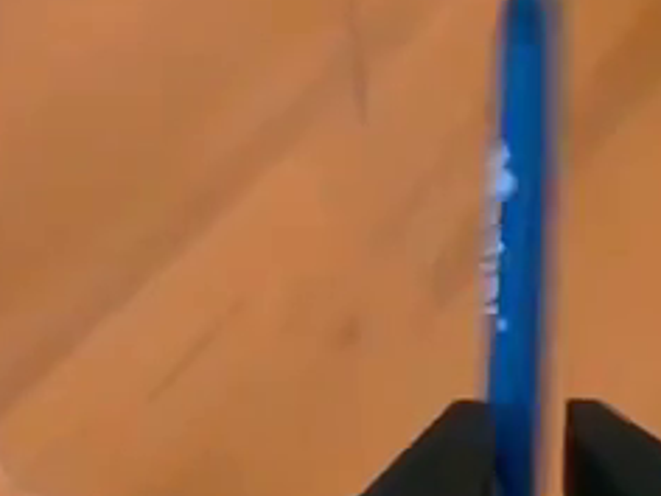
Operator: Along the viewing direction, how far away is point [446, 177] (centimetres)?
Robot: 18.8
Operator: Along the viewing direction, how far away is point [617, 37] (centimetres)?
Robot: 19.7
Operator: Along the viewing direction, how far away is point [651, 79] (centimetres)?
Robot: 19.6
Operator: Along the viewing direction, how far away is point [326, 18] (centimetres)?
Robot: 19.1
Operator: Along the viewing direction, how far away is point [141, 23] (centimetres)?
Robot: 18.7
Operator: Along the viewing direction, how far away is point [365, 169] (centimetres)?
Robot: 18.6
